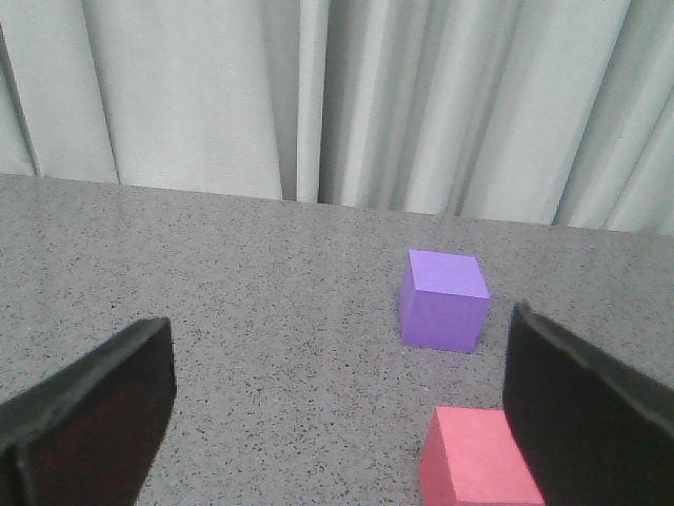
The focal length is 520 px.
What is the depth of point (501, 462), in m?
0.29
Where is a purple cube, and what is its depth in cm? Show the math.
Pixel: (443, 300)
Edges: (437, 347), (449, 254)
Size in the image = sqrt((449 - 437)**2 + (347 - 254)**2) = 94 px
Actual size ~ 8.2 cm
Depth = focal length * actual size / size in the image = 520 * 8.2 / 94 = 45.4 cm
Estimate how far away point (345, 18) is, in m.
0.58
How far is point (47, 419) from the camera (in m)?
0.06
